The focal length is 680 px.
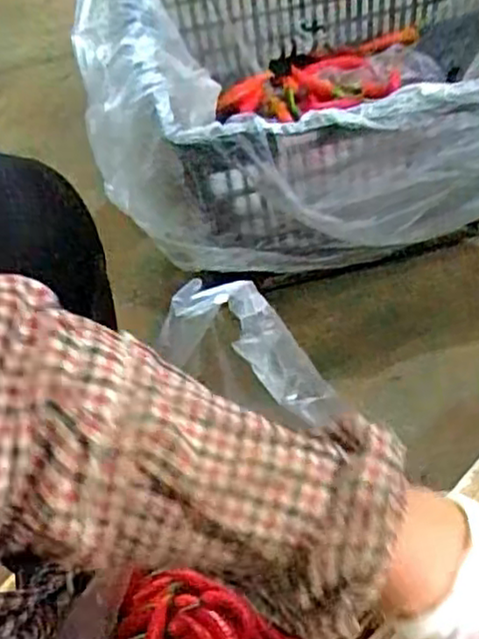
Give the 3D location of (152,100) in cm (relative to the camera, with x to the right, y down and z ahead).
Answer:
(-8.7, -22.4, 77.9)

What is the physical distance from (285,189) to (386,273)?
0.694 feet

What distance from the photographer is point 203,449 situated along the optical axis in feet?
0.79

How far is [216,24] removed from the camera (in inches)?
46.20

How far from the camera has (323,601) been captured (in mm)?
230

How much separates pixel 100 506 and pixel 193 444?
0.125 feet

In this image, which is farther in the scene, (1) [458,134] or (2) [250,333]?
(1) [458,134]

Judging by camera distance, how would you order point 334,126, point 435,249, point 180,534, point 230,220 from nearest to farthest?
point 180,534
point 334,126
point 230,220
point 435,249

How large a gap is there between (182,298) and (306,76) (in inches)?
31.06

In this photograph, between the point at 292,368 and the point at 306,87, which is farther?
the point at 306,87

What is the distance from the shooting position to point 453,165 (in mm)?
782

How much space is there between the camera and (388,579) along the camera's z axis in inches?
9.07

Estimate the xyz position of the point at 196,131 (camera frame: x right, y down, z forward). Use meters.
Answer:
(-0.039, -0.179, 0.718)

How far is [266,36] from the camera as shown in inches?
46.43

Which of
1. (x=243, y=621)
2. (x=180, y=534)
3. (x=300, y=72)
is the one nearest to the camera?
(x=180, y=534)

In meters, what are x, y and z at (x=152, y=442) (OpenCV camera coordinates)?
(-0.030, 0.043, 0.233)

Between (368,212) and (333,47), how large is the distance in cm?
51.3

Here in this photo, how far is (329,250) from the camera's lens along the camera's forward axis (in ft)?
2.78

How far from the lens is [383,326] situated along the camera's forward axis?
863 mm

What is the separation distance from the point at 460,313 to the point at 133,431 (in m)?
0.68

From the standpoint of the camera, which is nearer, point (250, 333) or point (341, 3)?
point (250, 333)

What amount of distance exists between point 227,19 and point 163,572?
940 mm

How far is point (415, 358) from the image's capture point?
0.81 meters
